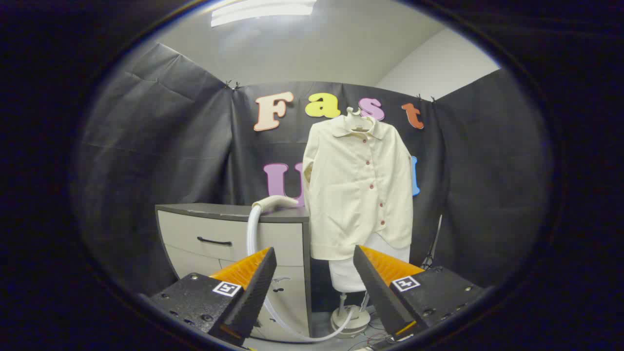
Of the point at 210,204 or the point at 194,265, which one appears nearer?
the point at 194,265

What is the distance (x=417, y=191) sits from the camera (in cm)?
90.0

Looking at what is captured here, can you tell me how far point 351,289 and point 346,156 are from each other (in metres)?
0.554

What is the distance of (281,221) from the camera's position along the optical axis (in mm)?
350

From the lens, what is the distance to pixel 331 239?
477 mm

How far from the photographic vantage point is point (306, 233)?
14.01 inches

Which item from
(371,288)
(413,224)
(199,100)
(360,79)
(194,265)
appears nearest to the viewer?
(371,288)

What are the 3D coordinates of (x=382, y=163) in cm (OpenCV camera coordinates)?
(25.7, -8.2, 56.4)

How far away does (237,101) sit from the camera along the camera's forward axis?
85.4 cm

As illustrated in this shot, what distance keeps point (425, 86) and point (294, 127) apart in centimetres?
157.2

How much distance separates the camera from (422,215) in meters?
0.878

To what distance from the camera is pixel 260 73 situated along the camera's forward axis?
154.8 centimetres

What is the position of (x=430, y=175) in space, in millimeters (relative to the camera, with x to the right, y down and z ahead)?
(803, -50, 901)

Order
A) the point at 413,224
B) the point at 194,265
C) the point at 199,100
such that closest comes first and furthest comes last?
the point at 194,265 → the point at 199,100 → the point at 413,224

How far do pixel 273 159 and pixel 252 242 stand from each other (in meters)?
0.648

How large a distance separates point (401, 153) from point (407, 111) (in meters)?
0.726

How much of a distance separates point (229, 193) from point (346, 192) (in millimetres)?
629

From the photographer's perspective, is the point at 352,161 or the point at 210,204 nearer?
the point at 352,161

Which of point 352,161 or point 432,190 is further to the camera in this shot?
point 432,190

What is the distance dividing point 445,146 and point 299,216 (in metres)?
1.301

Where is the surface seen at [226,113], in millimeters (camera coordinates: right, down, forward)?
(-549, -490, 797)

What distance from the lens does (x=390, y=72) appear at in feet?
5.365

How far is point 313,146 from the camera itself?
0.563m
